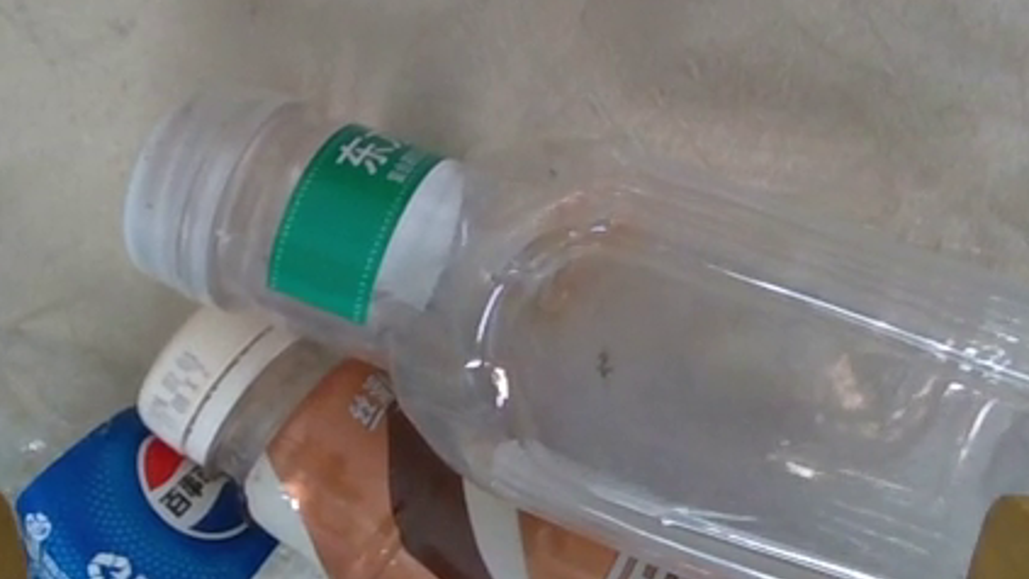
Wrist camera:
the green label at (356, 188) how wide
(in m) About 0.018 metres, judging by the image.
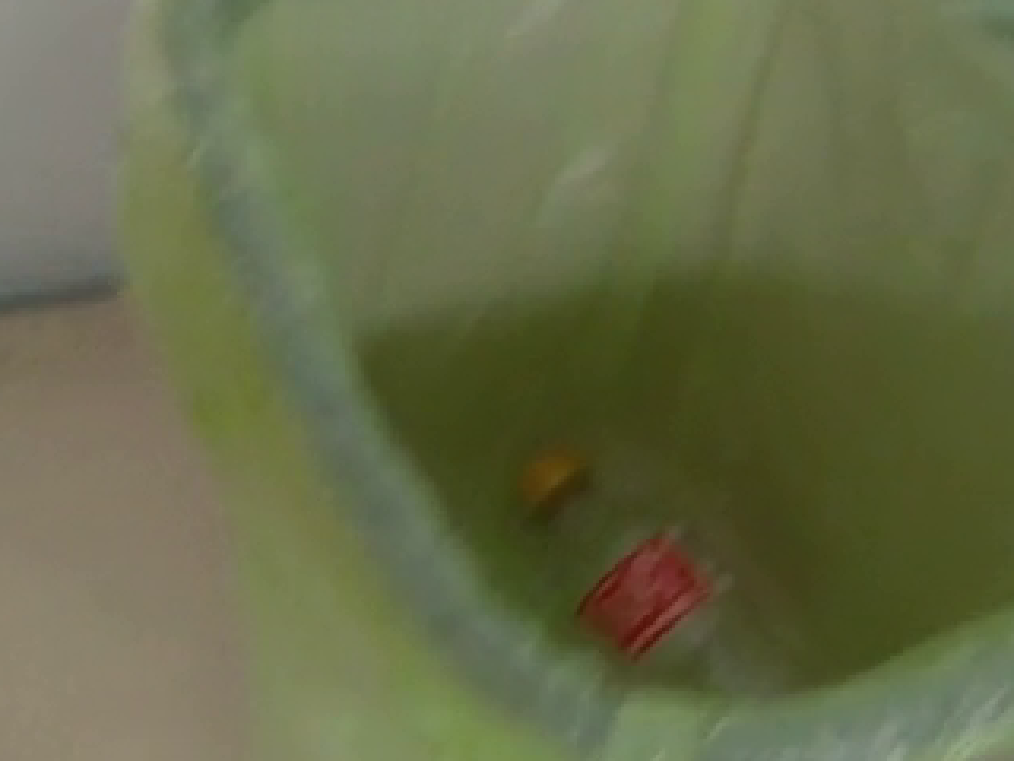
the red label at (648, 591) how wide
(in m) About 0.031 metres, judging by the image.
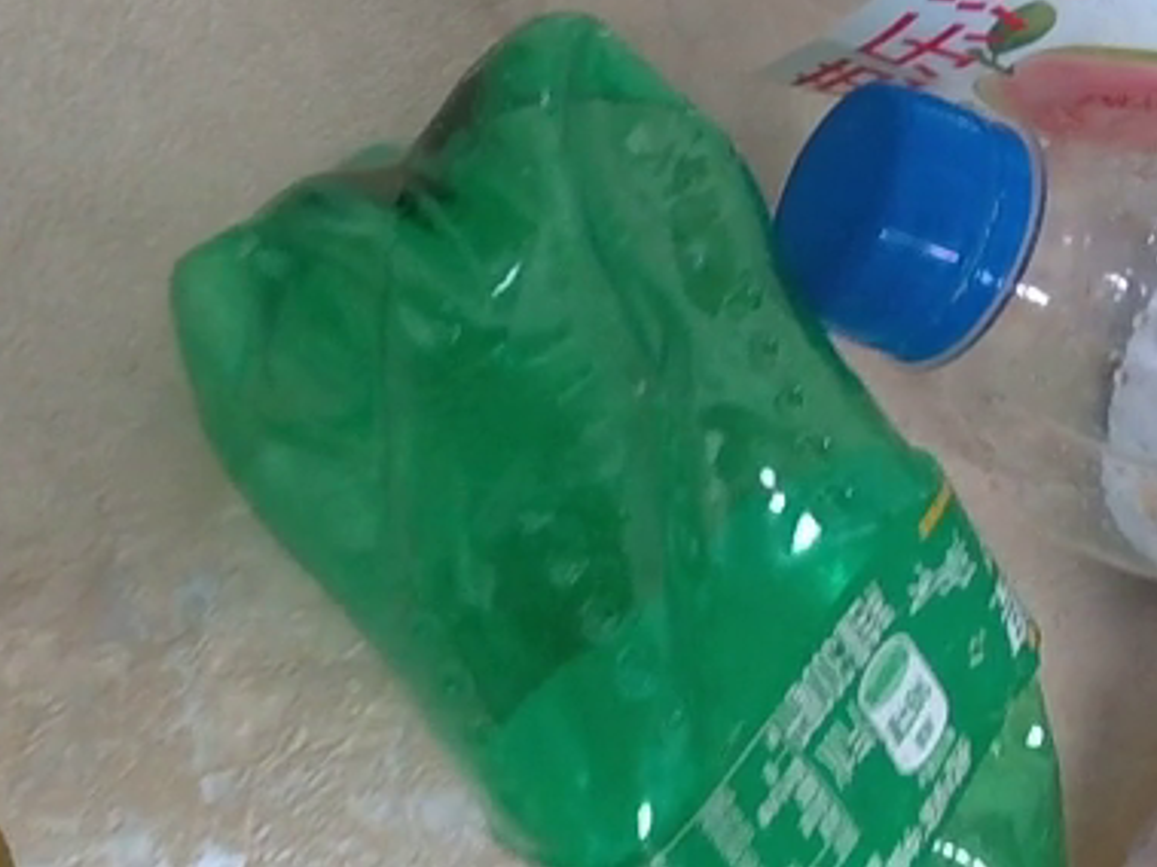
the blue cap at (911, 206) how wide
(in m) About 0.030 metres, judging by the image.
